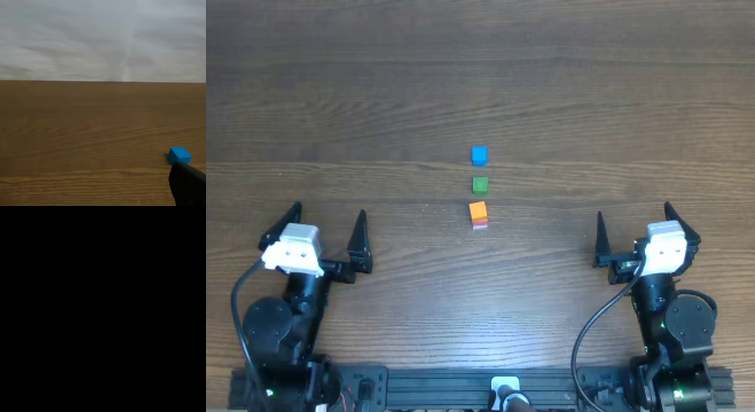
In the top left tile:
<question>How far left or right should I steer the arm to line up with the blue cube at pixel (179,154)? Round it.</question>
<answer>right by 17 centimetres</answer>
